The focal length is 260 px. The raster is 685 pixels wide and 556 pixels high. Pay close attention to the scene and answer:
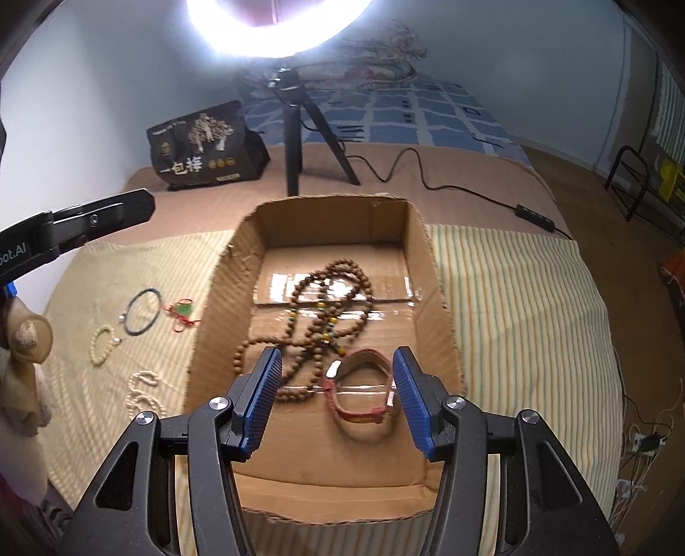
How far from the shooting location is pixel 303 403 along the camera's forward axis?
192 millimetres

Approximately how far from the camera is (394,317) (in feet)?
0.761

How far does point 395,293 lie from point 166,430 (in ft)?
0.710

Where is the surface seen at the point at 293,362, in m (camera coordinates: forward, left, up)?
(0.215, 0.037, -0.066)

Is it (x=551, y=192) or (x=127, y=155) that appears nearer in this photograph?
(x=551, y=192)

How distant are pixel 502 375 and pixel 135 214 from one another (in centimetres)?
29.0

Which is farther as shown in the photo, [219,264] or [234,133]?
[234,133]

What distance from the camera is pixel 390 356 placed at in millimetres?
212

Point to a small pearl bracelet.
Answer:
(102, 344)

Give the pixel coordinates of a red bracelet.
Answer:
(364, 393)

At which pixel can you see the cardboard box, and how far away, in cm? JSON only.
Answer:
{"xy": [422, 285], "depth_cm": 21.4}

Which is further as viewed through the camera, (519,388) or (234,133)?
(234,133)

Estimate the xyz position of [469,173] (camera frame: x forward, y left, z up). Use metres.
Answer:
(0.378, -0.223, 0.187)

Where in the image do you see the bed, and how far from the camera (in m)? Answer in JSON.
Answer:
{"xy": [467, 167], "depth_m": 0.391}

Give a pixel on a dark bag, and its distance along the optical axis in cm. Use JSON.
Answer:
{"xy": [205, 147], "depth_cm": 37.2}

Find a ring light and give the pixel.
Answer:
(274, 30)

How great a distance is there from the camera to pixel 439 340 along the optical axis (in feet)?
0.575

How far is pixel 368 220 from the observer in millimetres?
266

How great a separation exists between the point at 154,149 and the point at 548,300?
67.0 cm

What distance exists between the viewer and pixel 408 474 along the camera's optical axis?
0.496 ft

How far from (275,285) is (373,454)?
18.2 centimetres

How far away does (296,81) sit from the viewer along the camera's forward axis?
243 mm

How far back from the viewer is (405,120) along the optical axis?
0.574 metres
